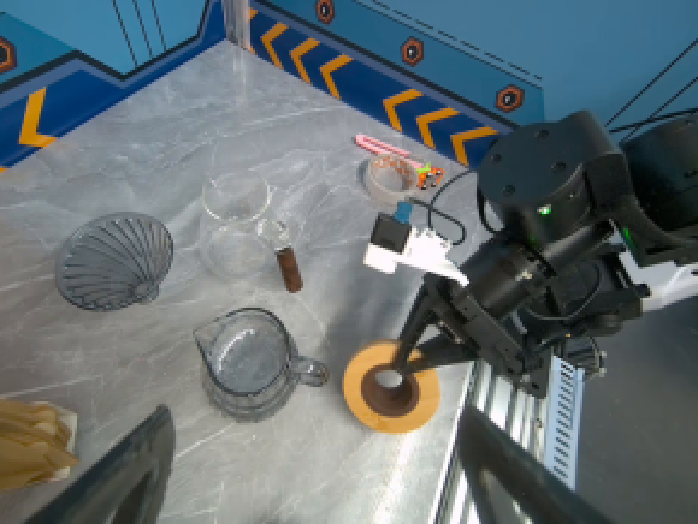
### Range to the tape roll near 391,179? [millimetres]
549

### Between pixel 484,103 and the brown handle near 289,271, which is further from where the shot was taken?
pixel 484,103

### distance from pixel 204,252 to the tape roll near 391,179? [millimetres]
345

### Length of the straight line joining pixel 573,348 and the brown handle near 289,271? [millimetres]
435

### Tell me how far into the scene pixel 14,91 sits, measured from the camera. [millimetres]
365

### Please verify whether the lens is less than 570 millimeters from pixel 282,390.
Yes

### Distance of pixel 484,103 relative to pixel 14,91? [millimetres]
769

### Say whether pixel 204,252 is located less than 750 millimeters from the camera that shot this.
Yes

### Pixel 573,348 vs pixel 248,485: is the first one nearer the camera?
No

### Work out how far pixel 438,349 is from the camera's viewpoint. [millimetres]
303

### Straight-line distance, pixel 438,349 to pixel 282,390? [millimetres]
162

